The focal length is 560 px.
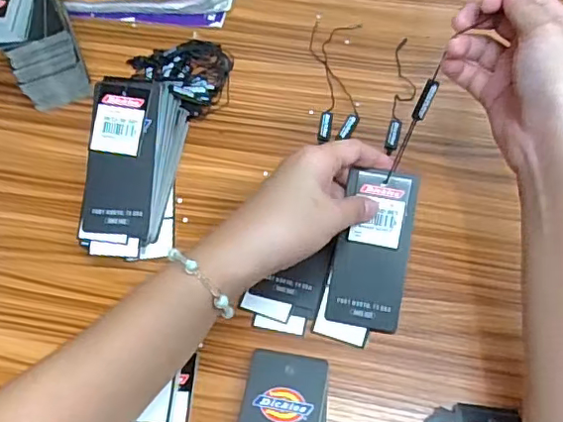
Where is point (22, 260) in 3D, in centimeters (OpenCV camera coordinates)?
(-20.0, 3.8, 44.0)

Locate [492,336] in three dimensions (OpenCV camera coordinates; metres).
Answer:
(0.141, 0.084, 0.366)

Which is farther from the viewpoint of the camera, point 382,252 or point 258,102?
point 258,102

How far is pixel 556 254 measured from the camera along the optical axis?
10.79 inches

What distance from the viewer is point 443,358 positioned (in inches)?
14.30

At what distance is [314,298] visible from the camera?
1.261 feet

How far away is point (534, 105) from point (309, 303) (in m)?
0.192

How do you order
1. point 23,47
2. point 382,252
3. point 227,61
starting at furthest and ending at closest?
point 227,61 > point 23,47 > point 382,252

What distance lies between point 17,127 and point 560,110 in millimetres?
431

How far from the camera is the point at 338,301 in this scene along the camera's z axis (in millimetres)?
379

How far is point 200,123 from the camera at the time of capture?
0.470 meters

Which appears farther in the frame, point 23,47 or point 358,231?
point 23,47

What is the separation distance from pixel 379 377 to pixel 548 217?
153 mm

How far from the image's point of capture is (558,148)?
0.274m

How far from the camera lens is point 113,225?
0.396 metres

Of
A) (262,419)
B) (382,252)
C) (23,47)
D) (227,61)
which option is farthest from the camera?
(227,61)

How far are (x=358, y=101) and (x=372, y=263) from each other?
0.157 m

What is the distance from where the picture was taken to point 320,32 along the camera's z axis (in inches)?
20.28

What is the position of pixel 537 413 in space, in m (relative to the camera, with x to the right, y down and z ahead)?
(0.131, 0.104, 0.278)

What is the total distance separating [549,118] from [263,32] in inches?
12.39

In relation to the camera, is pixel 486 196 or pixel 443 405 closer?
pixel 443 405

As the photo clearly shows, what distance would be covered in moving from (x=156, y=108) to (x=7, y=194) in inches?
6.17

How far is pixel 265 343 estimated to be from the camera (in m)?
0.380
